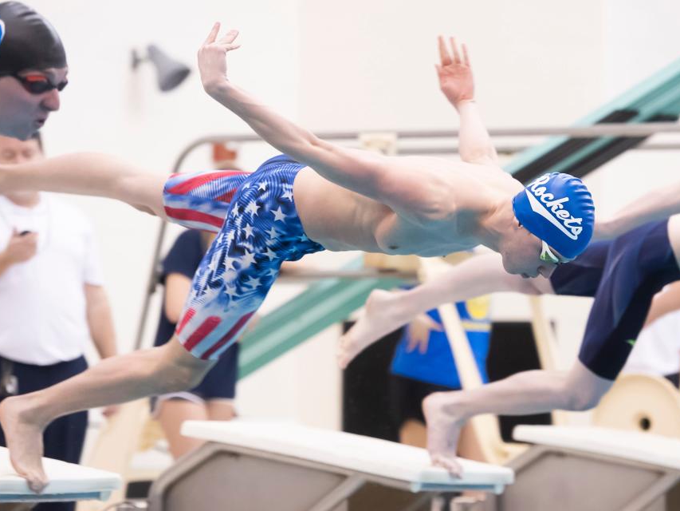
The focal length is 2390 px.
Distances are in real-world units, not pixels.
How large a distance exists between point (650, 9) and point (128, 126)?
5.58 meters

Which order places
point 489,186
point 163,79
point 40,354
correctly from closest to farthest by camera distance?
point 489,186, point 40,354, point 163,79

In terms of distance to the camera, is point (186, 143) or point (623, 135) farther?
point (186, 143)

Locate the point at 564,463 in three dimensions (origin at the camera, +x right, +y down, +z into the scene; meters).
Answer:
(0.97, 0.90, 10.33)

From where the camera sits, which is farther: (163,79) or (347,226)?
(163,79)

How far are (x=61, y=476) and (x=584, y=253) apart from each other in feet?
9.92

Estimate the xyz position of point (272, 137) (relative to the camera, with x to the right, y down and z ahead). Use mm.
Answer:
(-189, -327, 6652)

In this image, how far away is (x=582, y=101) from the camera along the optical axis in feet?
62.3

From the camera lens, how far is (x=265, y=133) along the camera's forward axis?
664cm

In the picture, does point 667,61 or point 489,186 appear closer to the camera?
point 489,186

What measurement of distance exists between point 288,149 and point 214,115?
36.8 feet

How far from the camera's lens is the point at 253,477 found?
938 cm

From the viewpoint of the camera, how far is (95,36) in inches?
637

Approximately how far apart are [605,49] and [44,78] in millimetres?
12897

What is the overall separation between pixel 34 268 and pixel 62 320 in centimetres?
22

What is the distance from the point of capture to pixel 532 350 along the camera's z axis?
17551 mm

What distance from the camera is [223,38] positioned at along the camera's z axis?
660 cm

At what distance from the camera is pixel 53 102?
6.72m

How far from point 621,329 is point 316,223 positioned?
83.7 inches

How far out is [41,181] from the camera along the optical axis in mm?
8153

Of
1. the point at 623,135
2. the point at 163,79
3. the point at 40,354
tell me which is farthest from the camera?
the point at 163,79

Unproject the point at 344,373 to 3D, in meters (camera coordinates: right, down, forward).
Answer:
(0.04, 0.91, 18.48)

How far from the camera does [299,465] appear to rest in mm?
9078
